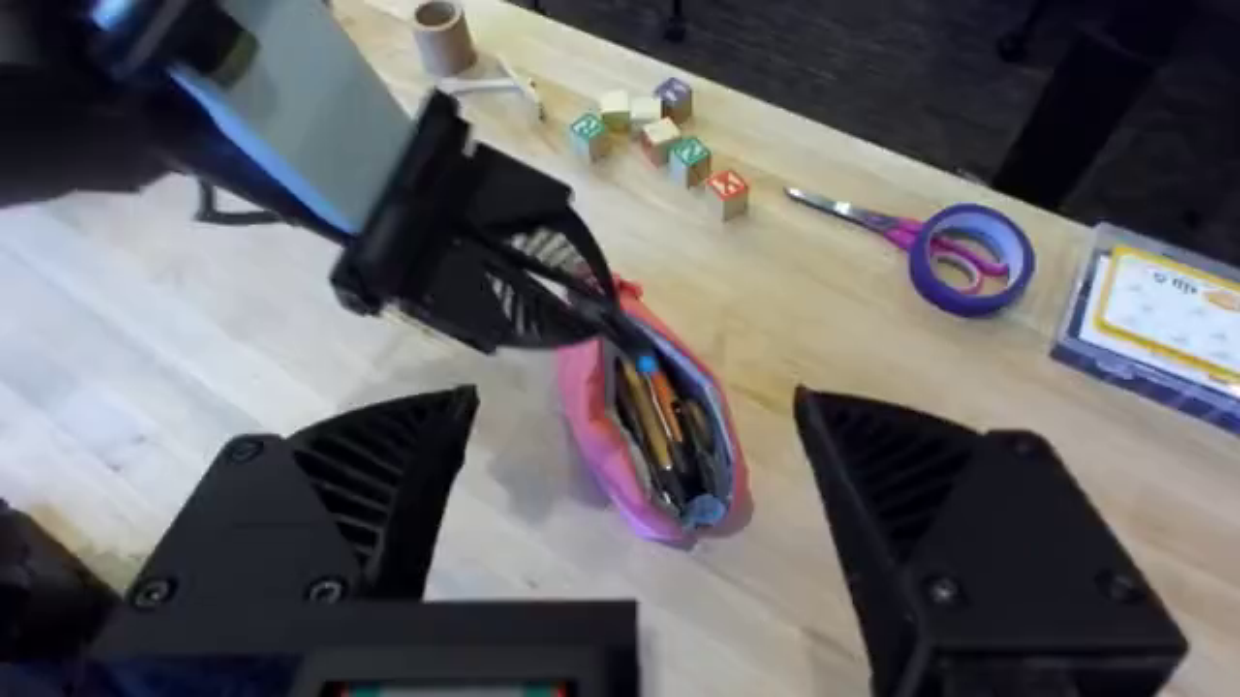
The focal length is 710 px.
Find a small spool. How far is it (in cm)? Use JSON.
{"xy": [440, 30], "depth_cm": 74.5}
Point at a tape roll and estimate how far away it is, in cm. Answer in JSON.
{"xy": [975, 221], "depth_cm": 62.2}
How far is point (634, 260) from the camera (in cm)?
65.6
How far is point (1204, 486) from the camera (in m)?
0.529
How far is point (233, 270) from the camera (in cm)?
67.0
